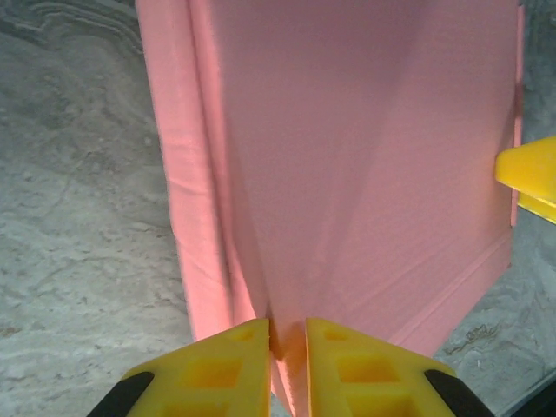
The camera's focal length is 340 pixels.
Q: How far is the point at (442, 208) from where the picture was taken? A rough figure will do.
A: 6 inches
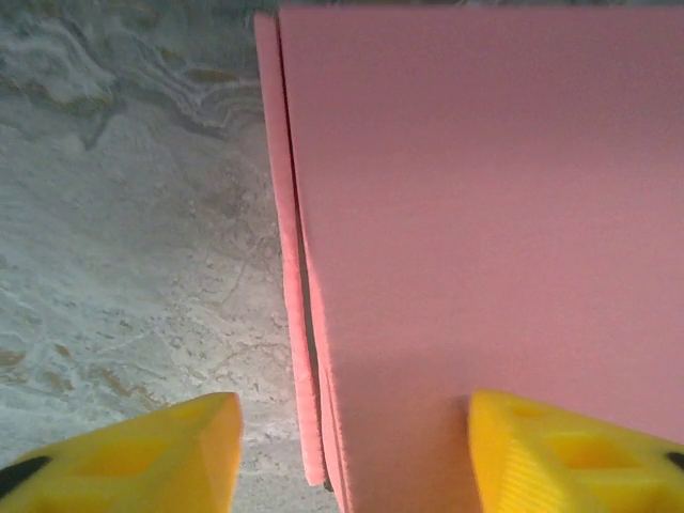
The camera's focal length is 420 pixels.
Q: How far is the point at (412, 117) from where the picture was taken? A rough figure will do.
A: 4 inches
